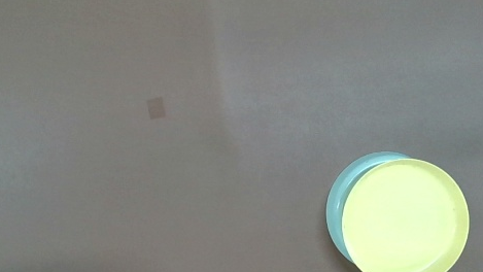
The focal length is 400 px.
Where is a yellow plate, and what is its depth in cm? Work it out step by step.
Pixel: (405, 215)
Opposite edges: (344, 235), (467, 211)
Apparent size = sqrt((467 - 344)^2 + (235 - 211)^2) = 125 px
Actual size: about 17.4 cm
Depth = focal length * actual size / apparent size = 400 * 17.4 / 125 = 55.7 cm
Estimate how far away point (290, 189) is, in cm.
59.8
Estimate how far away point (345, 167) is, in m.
0.598
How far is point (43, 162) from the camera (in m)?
0.594
